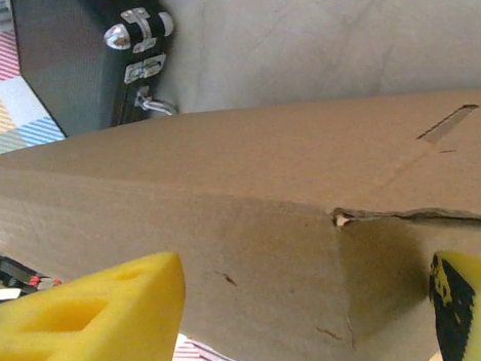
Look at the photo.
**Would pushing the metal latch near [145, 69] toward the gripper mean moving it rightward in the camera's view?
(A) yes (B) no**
(A) yes

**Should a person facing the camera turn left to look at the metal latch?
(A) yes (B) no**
(B) no

